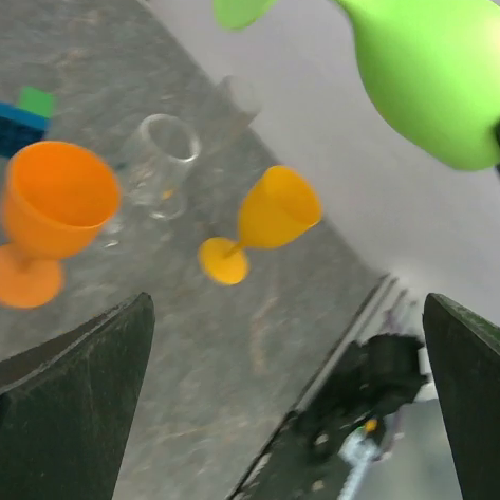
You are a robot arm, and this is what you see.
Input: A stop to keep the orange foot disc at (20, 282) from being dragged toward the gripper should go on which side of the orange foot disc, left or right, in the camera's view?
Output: Right.
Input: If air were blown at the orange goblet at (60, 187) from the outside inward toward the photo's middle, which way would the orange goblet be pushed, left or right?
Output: Right.
